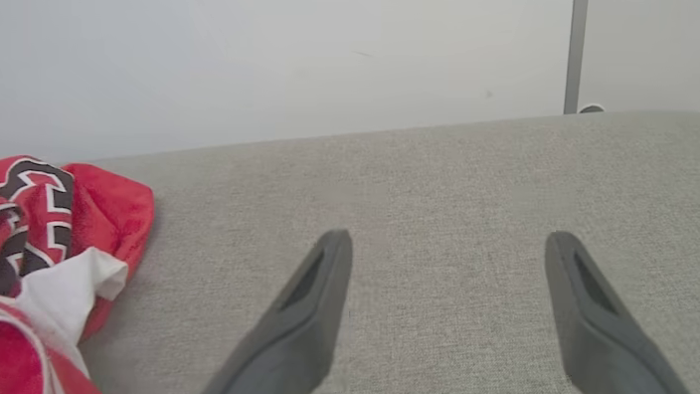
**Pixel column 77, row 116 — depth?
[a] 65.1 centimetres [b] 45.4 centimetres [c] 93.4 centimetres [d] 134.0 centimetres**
a

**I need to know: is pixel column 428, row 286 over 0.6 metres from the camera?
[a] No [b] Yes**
a

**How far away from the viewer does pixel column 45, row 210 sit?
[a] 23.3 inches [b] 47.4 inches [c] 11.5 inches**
c

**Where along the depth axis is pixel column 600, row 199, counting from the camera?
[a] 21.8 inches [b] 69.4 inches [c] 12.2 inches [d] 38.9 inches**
c

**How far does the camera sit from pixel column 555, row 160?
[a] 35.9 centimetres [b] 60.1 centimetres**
a

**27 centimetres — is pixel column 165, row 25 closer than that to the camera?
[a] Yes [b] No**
b

